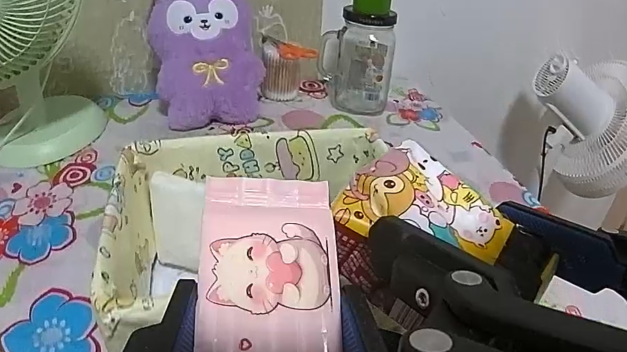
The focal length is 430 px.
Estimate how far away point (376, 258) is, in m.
0.121
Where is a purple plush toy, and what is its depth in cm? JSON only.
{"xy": [200, 28], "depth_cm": 50.5}
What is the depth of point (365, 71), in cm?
54.1
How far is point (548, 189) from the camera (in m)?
0.731
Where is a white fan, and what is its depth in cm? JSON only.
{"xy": [608, 106], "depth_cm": 59.7}
